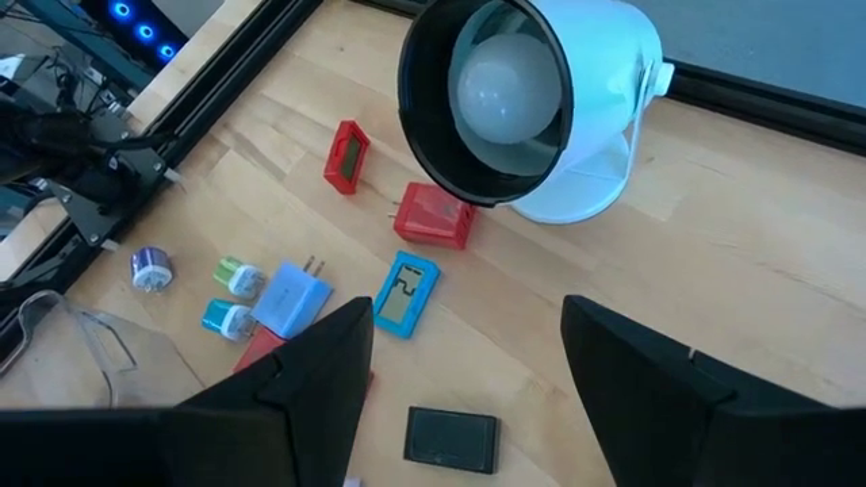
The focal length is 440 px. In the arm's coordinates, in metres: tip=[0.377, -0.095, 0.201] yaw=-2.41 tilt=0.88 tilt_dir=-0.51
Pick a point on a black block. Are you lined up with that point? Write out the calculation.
Black block: pixel (449, 440)
Going straight down, the gripper lands at: (566, 404)
Error right in the image: about -0.075 m
Error up in the image: about -0.021 m
Image right, in the arm's axes = (cos(yaw), sin(yaw)) = (cos(-2.41), sin(-2.41)) = (-0.744, -0.668)
Image up, in the arm's axes = (-sin(yaw), cos(yaw)) = (0.668, -0.744)
Move = error right * image right + error up * image up = -0.075 * (-0.744, -0.668) + (-0.021) * (0.668, -0.744) = (0.042, 0.066) m
New position = tip + move = (0.377, -0.095) + (0.042, 0.066) = (0.419, -0.029) m
Distance to move = sqrt(0.042^2 + 0.066^2) = 0.078 m
Lined up (within 0.02 m)? 0.078 >= 0.02, so no
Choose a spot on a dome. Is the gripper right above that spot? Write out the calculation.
Dome: pixel (541, 100)
Going straight down, the gripper lands at: (566, 404)
Error right in the image: about 0.020 m, after correcting for the viewing angle (in raw pixels, the point is left of the landing spot)
Error up in the image: about 0.136 m
Image right, in the arm's axes = (cos(yaw), sin(yaw)) = (cos(-2.41), sin(-2.41)) = (-0.744, -0.668)
Image up, in the arm's axes = (-sin(yaw), cos(yaw)) = (0.668, -0.744)
Move = error right * image right + error up * image up = 0.020 * (-0.744, -0.668) + 0.136 * (0.668, -0.744) = (0.076, -0.115) m
New position = tip + move = (0.377, -0.095) + (0.076, -0.115) = (0.453, -0.210) m
Distance to move = sqrt(0.076^2 + (-0.115)^2) = 0.138 m
Lined up (within 0.02 m)? 0.138 >= 0.02, so no
